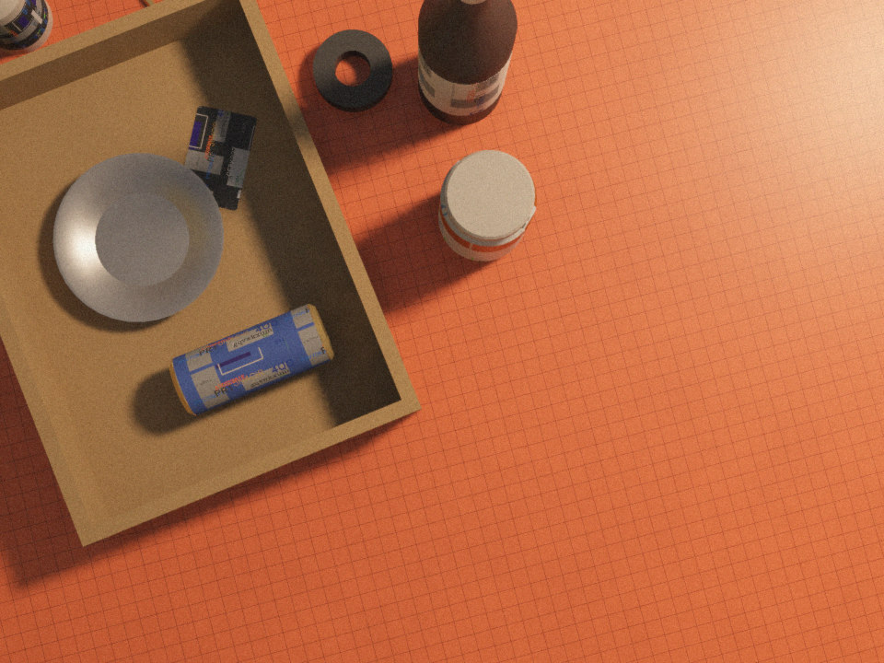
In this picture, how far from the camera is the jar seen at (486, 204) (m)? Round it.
1.1 metres.
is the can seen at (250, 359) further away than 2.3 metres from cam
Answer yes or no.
No.
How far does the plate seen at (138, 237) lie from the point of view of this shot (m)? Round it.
1.2 metres.
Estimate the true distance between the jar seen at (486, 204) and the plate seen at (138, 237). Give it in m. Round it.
0.3 metres.
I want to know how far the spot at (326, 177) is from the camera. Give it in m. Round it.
1.1 metres.
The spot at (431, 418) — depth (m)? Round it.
1.2 metres.
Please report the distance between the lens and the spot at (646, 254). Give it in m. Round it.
1.2 metres.
